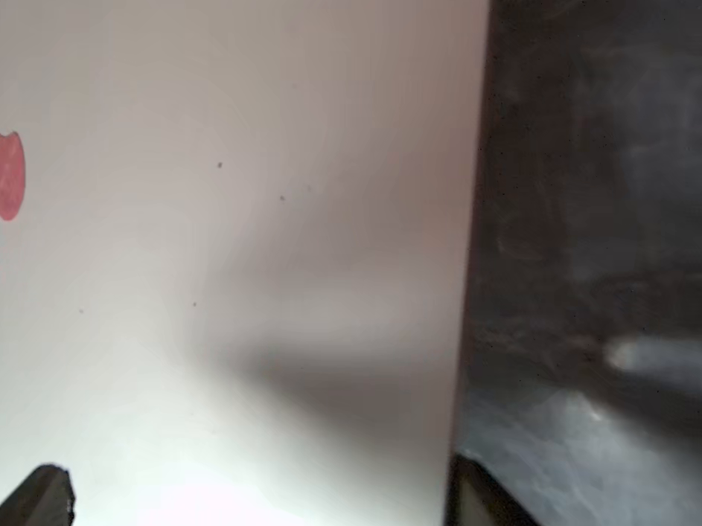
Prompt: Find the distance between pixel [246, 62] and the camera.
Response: 4.1 inches.

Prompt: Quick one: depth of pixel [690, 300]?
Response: 4.2 inches.

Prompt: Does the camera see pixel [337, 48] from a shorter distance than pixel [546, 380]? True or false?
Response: True.

